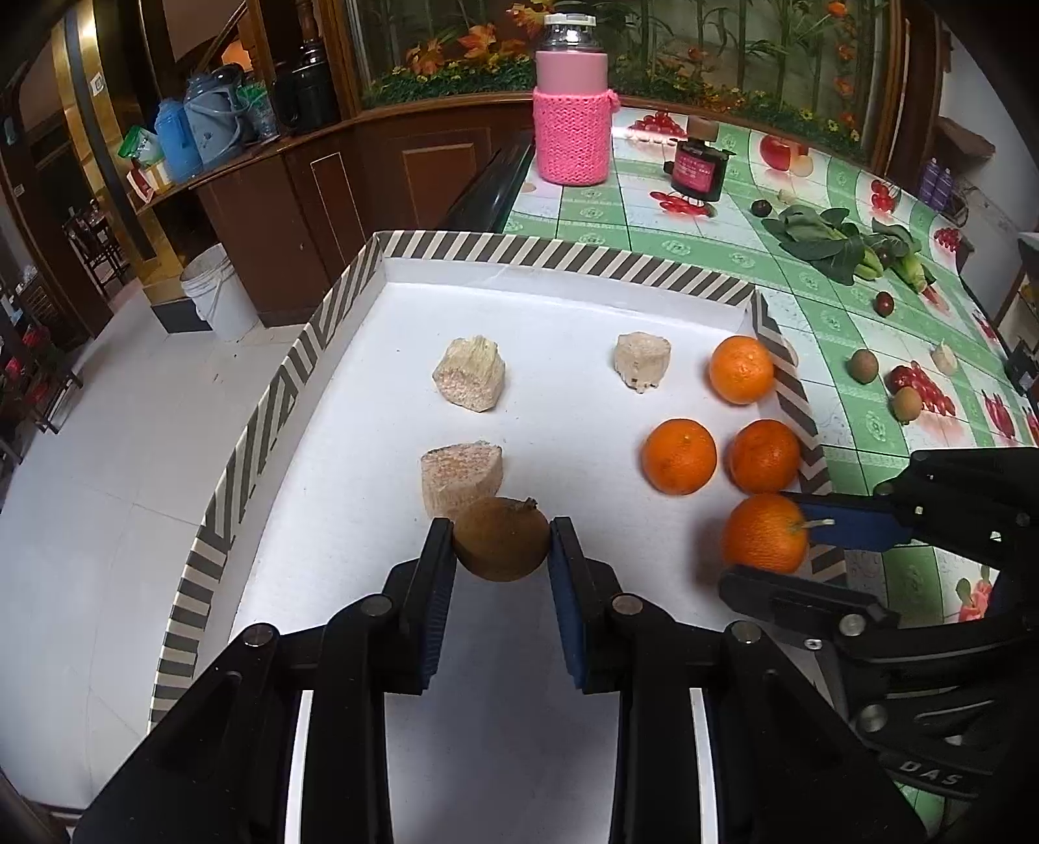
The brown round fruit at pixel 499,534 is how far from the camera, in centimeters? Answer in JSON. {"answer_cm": 10.4}
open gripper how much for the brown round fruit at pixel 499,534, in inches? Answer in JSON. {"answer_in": 1.0}
